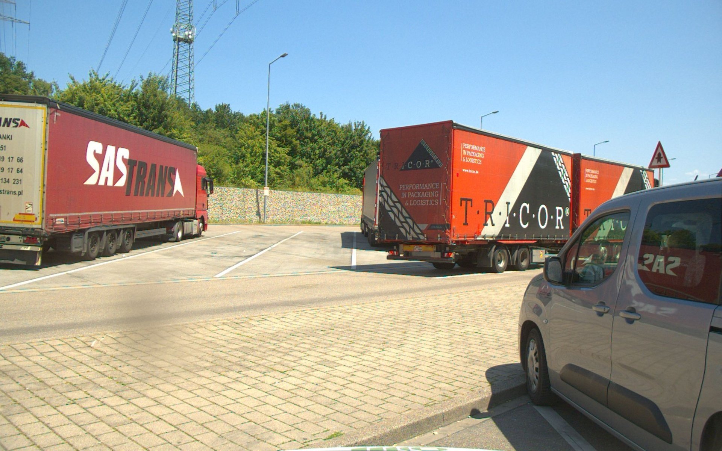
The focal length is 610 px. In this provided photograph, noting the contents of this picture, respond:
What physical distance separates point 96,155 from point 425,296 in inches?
447

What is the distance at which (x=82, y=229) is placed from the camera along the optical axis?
55.5 ft

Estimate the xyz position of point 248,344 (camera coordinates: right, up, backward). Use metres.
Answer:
(-1.28, -1.26, -6.59)

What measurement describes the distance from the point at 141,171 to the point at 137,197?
2.93 ft

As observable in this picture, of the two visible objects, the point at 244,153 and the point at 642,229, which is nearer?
the point at 642,229

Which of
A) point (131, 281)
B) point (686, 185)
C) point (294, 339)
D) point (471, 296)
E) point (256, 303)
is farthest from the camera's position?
point (131, 281)

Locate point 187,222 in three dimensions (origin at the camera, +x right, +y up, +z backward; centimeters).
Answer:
(-798, -3, -2696)

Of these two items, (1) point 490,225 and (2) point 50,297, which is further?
(1) point 490,225

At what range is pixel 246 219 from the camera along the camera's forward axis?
4719cm

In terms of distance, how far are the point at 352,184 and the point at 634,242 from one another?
55581 mm

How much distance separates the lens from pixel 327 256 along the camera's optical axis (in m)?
22.4

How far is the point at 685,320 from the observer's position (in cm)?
312

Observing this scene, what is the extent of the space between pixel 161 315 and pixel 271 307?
5.88ft

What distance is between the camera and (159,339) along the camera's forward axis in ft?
22.2

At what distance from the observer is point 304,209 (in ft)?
169

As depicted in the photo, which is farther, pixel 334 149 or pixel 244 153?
pixel 334 149

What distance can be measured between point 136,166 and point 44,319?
12.7 m

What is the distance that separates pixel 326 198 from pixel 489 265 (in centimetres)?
3634

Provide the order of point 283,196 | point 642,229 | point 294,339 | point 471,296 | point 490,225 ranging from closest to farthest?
point 642,229 → point 294,339 → point 471,296 → point 490,225 → point 283,196

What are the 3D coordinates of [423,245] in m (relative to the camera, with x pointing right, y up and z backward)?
(1.58, -0.63, -16.96)

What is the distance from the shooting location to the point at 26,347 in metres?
6.11

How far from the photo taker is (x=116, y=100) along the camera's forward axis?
142 feet

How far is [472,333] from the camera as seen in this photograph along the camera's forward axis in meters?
7.66
